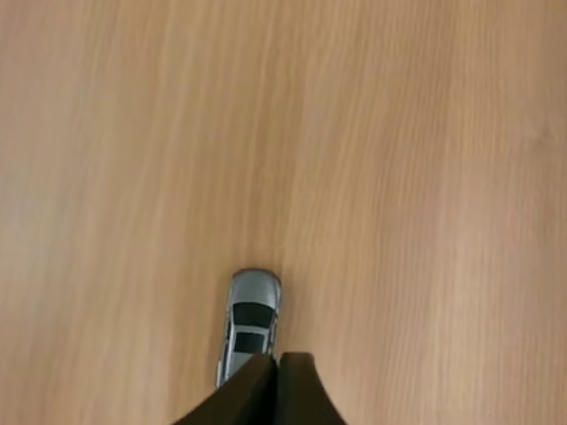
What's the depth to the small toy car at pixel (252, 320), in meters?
approx. 0.256 m
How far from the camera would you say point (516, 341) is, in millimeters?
approx. 278 mm
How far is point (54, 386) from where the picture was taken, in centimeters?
approx. 26.8 cm
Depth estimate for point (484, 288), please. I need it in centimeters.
approx. 28.1 cm
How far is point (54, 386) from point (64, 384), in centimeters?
approx. 0.5 cm
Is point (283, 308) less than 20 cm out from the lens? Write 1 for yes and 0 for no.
0
